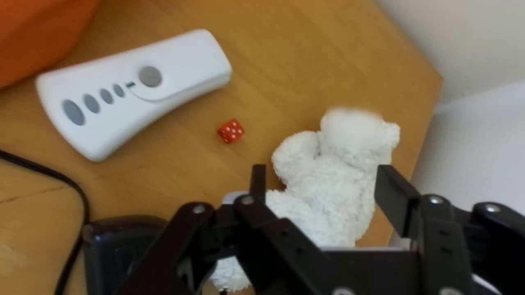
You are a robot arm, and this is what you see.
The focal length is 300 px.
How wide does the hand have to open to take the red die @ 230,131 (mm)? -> Best guess: 19 millimeters.
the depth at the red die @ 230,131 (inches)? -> About 9.9 inches.
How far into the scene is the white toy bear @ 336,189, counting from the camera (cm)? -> The camera is 24.1 centimeters from the white toy bear @ 336,189.
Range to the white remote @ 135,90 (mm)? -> About 202 millimeters from the camera.
